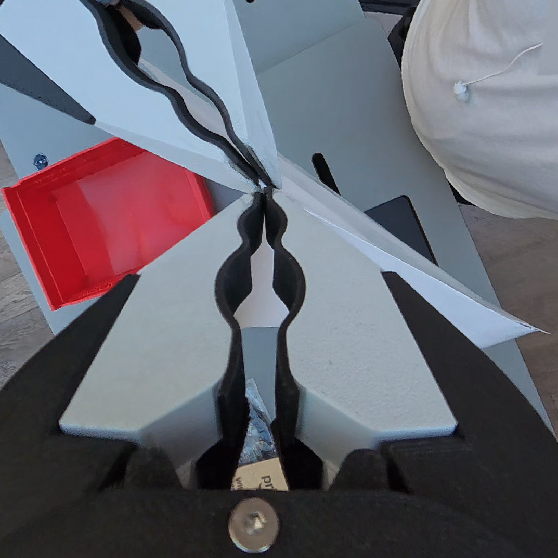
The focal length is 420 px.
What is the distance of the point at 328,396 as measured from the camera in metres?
0.072

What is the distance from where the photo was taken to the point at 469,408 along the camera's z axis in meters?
0.071

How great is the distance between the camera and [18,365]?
6.187 ft

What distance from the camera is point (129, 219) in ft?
2.393

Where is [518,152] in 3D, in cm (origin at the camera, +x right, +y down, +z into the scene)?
(21.8, -11.8, 37.7)

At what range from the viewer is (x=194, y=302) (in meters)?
0.089

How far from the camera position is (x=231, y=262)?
0.329 feet

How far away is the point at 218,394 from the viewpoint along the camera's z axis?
2.86 inches

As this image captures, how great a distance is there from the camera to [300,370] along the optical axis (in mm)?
76

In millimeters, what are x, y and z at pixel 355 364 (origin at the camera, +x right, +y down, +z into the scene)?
(13, 15, 77)

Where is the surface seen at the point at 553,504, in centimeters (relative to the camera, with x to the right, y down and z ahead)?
(3.6, 2.9, 6.0)

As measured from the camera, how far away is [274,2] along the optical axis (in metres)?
0.695
